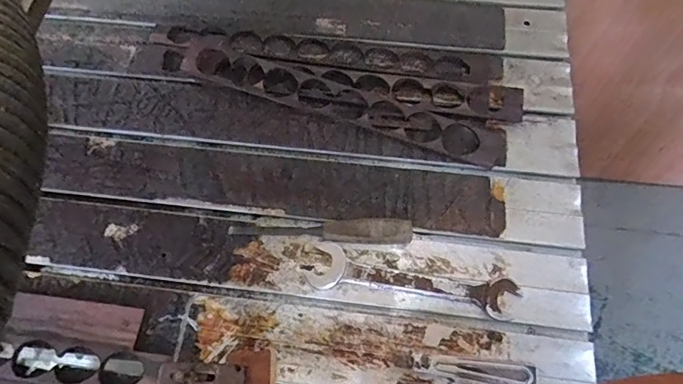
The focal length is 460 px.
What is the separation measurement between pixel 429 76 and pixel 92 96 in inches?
19.61

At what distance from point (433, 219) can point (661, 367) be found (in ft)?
3.441

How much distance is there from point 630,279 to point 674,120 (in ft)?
1.479

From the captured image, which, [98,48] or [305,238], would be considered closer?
[305,238]

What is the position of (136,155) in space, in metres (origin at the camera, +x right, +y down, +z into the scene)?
(-0.288, -0.052, 0.645)

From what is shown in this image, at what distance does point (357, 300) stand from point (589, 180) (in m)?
1.140

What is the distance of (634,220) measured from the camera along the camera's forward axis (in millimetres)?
1358

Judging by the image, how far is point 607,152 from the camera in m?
1.337

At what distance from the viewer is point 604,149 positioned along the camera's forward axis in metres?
1.334

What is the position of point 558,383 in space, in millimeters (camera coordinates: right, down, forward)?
(240, 213, 510)

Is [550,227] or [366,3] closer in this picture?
[550,227]

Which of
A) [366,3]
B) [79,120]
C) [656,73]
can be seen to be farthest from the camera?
[656,73]

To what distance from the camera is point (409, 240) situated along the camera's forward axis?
57.5cm

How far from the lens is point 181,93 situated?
681 mm

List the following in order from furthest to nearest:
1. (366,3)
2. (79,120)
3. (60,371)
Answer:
1. (366,3)
2. (79,120)
3. (60,371)

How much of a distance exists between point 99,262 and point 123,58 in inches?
12.85

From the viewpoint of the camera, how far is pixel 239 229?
59.6 cm

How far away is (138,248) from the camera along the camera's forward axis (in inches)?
23.27

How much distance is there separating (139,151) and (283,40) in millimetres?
268

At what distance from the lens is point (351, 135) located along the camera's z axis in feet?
2.097

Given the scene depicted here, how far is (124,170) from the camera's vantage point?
0.637m

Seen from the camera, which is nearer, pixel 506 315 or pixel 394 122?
pixel 506 315

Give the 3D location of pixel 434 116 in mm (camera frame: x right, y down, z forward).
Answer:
(127, -102, 625)
